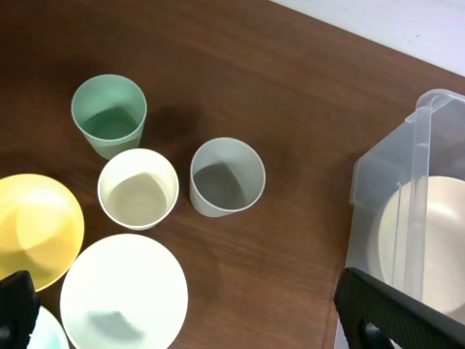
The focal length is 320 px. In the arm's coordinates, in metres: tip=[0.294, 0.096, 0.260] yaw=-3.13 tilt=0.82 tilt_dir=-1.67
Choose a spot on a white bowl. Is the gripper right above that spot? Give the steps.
White bowl: pixel (123, 299)
Going straight down, the gripper lands at: (159, 291)
Gap right in the image ≈ -0.038 m
Gap up in the image ≈ -0.008 m
Image right, in the arm's axes = (cos(yaw), sin(yaw)) = (cos(-3.13), sin(-3.13)) = (-1.000, -0.012)
Image up, in the arm's axes = (-sin(yaw), cos(yaw)) = (0.012, -1.000)
Move = gap right × image right + gap up × image up = -0.038 × (-1.000, -0.012) + (-0.008) × (0.012, -1.000) = (0.038, 0.008) m
Target = tip + move = (0.294, 0.096) + (0.038, 0.008) = (0.332, 0.104) m
Length of the move = √(0.038² + 0.008²) = 0.039 m
Lined up (within 0.02 m)? 0.039 ≥ 0.02, so no
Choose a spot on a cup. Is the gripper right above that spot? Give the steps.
Cup: pixel (229, 174)
Going straight down, the gripper lands at: (159, 291)
Gap right in the image ≈ 0.080 m
Gap up in the image ≈ 0.135 m
Image right, in the arm's axes = (cos(yaw), sin(yaw)) = (cos(-3.13), sin(-3.13)) = (-1.000, -0.012)
Image up, in the arm's axes = (-sin(yaw), cos(yaw)) = (0.012, -1.000)
Move = gap right × image right + gap up × image up = 0.080 × (-1.000, -0.012) + 0.135 × (0.012, -1.000) = (-0.078, -0.136) m
Target = tip + move = (0.294, 0.096) + (-0.078, -0.136) = (0.216, -0.040) m
Length of the move = √((-0.078)² + (-0.136)²) = 0.157 m
Lined up (within 0.02 m)? 0.157 ≥ 0.02, so no
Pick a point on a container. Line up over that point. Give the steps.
Container: pixel (444, 142)
Going straight down, the gripper lands at: (159, 291)
Gap right in the image ≈ 0.318 m
Gap up in the image ≈ 0.163 m
Image right, in the arm's axes = (cos(yaw), sin(yaw)) = (cos(-3.13), sin(-3.13)) = (-1.000, -0.012)
Image up, in the arm's axes = (-sin(yaw), cos(yaw)) = (0.012, -1.000)
Move = gap right × image right + gap up × image up = 0.318 × (-1.000, -0.012) + 0.163 × (0.012, -1.000) = (-0.316, -0.167) m
Target = tip + move = (0.294, 0.096) + (-0.316, -0.167) = (-0.022, -0.071) m
Length of the move = √((-0.316)² + (-0.167)²) = 0.357 m
Lined up already (within 0.02 m)? 0.357 ≥ 0.02, so no
